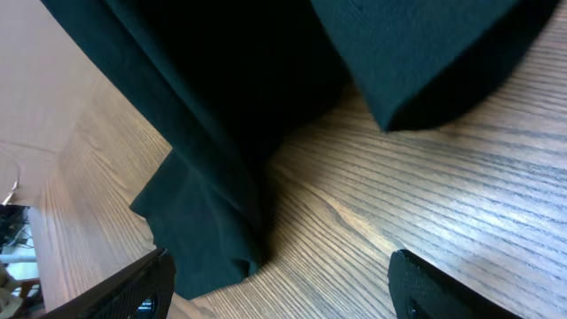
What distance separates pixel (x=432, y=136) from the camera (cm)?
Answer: 22.9 centimeters or so.
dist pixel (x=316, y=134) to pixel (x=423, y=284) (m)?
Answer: ~0.227 meters
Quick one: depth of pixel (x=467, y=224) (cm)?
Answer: It's about 19.8 centimeters away.
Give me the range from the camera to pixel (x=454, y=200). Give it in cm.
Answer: Pixel (x=454, y=200) sits about 20.7 centimeters away.
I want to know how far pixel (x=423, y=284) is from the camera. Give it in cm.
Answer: The camera is 7.3 centimeters from pixel (x=423, y=284).
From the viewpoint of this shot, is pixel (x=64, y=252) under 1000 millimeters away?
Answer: Yes.
